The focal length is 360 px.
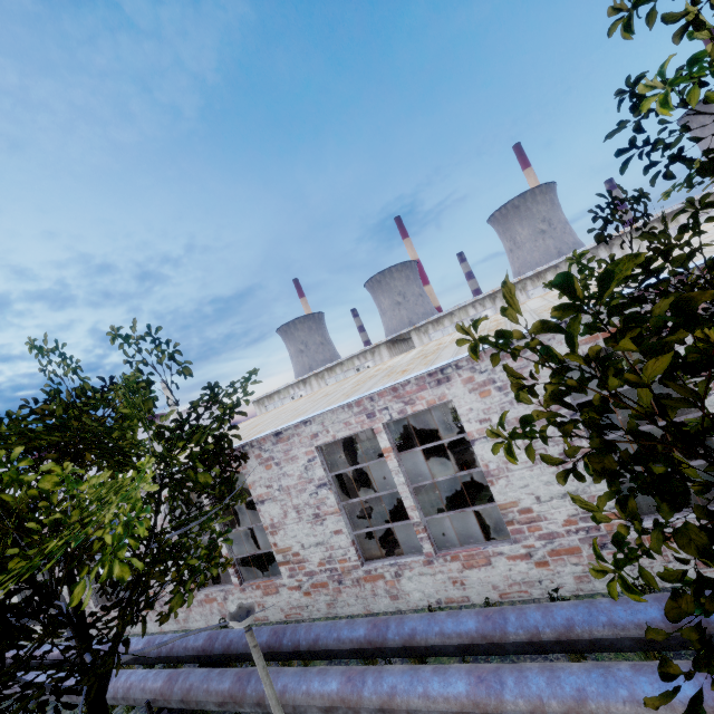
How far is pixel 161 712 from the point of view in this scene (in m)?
7.26

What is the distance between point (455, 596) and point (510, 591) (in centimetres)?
118

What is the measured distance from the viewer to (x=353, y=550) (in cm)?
884

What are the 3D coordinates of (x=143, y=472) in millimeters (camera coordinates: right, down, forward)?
(-2321, 1255, 3879)

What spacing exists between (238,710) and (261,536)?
12575mm

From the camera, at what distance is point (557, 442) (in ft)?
22.1

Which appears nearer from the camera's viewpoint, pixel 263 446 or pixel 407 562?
pixel 407 562

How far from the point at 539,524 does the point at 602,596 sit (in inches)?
60.1

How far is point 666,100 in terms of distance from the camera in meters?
2.23

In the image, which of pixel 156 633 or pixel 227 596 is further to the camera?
pixel 156 633

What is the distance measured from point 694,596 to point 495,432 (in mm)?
934

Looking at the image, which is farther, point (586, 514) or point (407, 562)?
point (407, 562)

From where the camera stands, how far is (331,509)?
898cm

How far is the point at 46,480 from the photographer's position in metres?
3.70

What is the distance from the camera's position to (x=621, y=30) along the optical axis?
1997 mm

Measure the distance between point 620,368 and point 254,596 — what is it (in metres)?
12.1

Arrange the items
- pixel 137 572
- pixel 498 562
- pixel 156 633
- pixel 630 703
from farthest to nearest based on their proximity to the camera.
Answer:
1. pixel 156 633
2. pixel 498 562
3. pixel 137 572
4. pixel 630 703

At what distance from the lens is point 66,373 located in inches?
204

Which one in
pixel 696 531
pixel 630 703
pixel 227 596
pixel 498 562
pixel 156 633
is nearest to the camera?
pixel 696 531

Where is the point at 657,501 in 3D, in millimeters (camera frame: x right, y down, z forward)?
(1364, 656, 1620)

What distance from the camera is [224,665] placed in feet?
27.5

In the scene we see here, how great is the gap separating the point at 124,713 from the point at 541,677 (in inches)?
411

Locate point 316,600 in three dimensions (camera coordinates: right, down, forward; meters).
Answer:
(-1.08, 6.46, 9.46)
